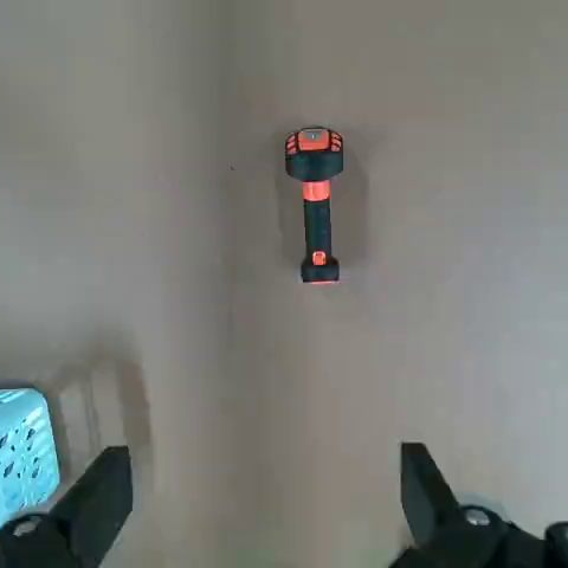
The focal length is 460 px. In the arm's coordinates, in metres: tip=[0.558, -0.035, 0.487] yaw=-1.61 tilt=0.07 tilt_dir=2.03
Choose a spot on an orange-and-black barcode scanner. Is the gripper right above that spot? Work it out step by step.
Orange-and-black barcode scanner: at (315, 147)
Where the gripper would land: (310, 279)
Error right in the picture ≈ 0.008 m
Error up in the picture ≈ 0.156 m
Picture right, in the arm's axes = (cos(yaw), sin(yaw)) = (cos(-1.61), sin(-1.61)) = (-0.039, -0.999)
Picture up, in the arm's axes = (-sin(yaw), cos(yaw)) = (0.999, -0.039)
Move = error right × picture right + error up × picture up = 0.008 × (-0.039, -0.999) + 0.156 × (0.999, -0.039) = (0.156, -0.014) m
Goal = tip + move = (0.558, -0.035) + (0.156, -0.014) = (0.714, -0.049) m
Distance to move = √(0.156² + (-0.014)²) = 0.157 m
Lined up (within 0.02 m)? 0.157 ≥ 0.02, so no
